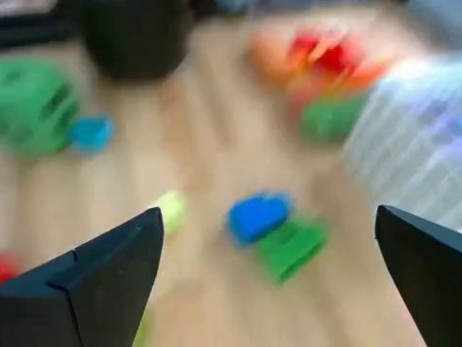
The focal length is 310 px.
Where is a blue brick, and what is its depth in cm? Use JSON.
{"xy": [257, 217], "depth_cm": 29.5}
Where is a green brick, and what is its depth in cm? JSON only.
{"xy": [290, 249], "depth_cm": 27.7}
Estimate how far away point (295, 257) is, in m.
0.272
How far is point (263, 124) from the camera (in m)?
0.409
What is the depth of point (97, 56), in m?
0.384
